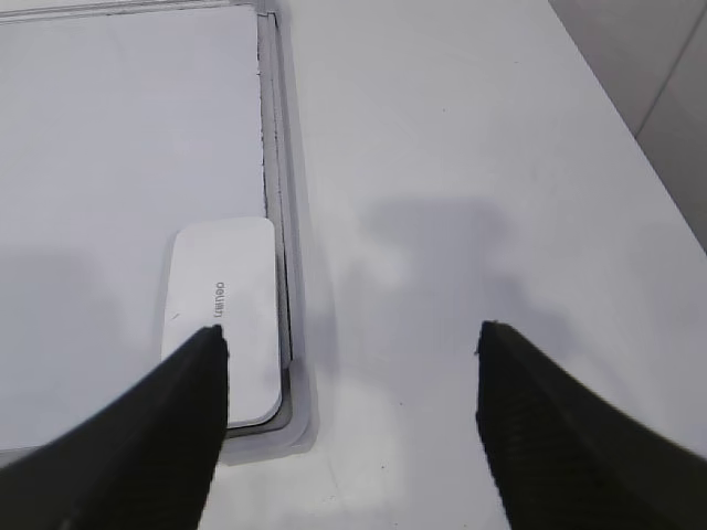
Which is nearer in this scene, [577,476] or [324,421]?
[577,476]

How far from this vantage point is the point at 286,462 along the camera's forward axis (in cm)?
29.9

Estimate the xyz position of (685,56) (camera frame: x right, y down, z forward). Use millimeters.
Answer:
(498, -285, 825)

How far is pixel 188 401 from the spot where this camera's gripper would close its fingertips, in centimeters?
3.9

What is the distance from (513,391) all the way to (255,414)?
7.92 inches

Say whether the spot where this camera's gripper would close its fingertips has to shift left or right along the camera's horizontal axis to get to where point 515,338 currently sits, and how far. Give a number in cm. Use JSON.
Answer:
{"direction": "right", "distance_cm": 3.3}

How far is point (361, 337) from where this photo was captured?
0.343 m

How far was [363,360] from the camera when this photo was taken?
0.334 metres

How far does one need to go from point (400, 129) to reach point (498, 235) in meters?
0.127

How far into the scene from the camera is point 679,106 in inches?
34.21

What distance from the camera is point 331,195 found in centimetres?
41.0

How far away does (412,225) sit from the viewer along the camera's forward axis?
394 millimetres

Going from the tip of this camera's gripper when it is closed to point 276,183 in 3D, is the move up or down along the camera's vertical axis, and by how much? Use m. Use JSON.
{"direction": "up", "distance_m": 0.071}

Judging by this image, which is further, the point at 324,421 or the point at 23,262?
the point at 23,262

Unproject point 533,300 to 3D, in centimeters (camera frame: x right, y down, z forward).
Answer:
(11.7, 3.7, 35.8)

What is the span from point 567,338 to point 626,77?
28.85 inches

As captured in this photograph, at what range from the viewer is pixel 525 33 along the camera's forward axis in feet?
1.736

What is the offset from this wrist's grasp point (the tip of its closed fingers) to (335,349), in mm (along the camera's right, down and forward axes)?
(-12, 40, 217)

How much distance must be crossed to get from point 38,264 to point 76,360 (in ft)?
0.272

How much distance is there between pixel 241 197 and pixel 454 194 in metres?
0.159

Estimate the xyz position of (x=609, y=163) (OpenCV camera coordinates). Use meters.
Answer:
(0.199, -0.064, 0.430)

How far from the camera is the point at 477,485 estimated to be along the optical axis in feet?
0.961

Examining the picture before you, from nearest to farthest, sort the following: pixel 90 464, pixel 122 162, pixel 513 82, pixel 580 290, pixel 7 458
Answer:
pixel 90 464 < pixel 7 458 < pixel 580 290 < pixel 122 162 < pixel 513 82

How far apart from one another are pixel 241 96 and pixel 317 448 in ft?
0.988

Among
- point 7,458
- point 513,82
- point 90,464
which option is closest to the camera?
point 90,464

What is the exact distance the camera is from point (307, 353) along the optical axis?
1.104 ft

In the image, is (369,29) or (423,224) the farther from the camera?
(369,29)
